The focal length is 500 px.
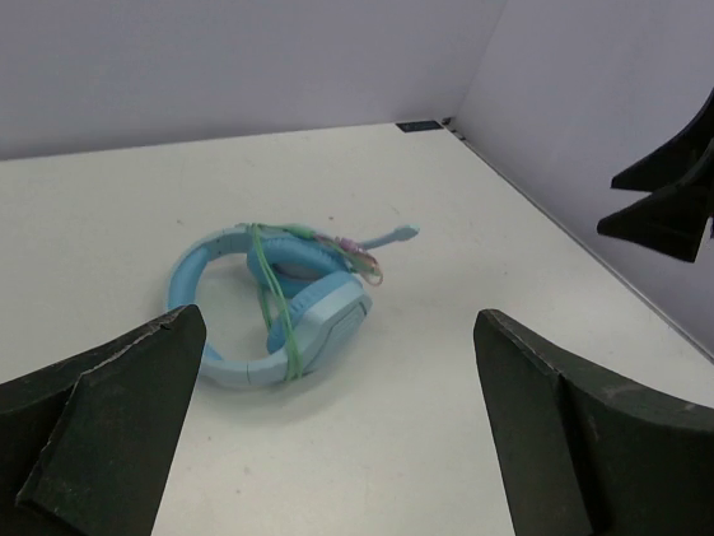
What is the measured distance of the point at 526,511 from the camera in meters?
0.10

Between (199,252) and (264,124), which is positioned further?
(264,124)

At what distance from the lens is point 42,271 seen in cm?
52.7

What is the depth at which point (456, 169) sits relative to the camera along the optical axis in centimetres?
90.1

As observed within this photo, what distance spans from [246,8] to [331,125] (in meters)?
0.27

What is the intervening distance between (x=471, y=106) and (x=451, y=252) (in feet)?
1.47

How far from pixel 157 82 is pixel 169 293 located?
335 mm

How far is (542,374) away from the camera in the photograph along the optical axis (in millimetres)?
93

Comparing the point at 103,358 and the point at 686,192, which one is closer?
the point at 103,358

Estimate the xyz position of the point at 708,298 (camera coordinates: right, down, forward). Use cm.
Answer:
(53.8, 4.7, 75.9)

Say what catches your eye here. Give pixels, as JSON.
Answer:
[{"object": "mic boom", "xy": [390, 233]}]

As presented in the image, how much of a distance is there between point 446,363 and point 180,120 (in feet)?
1.69

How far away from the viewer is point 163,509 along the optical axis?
0.40m

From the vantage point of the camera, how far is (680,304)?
31.26 inches

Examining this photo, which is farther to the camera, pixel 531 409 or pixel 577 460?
pixel 531 409

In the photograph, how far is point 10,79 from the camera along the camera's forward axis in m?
0.58

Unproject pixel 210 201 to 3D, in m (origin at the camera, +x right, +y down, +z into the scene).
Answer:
(-0.197, -0.089, 0.671)

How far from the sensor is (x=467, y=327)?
64.0cm
